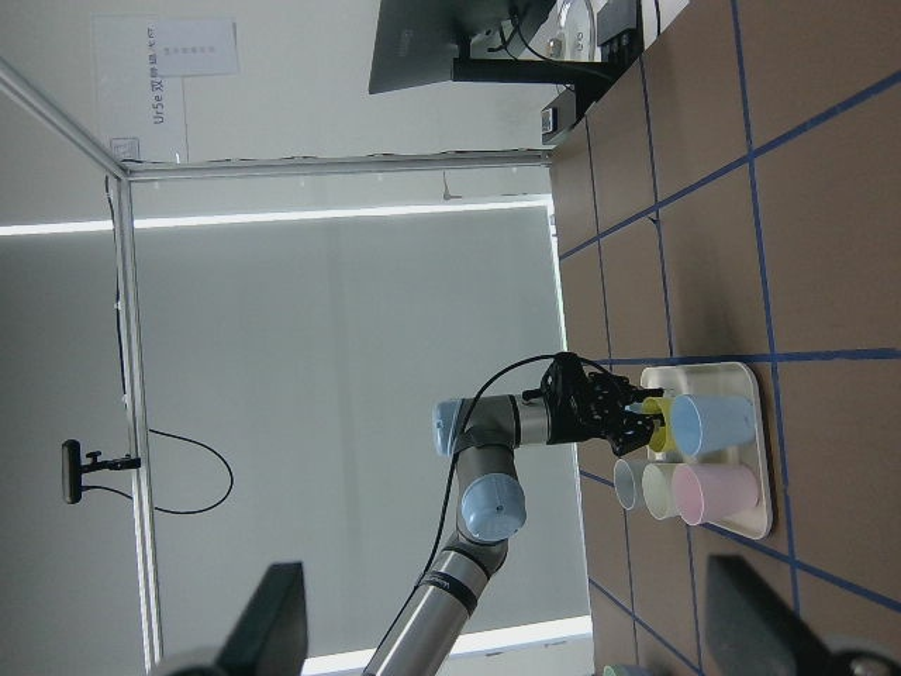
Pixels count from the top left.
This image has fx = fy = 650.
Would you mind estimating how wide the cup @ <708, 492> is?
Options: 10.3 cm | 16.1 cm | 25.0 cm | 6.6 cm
6.6 cm
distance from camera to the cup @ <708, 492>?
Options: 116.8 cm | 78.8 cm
78.8 cm
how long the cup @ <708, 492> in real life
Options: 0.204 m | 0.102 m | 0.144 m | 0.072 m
0.102 m
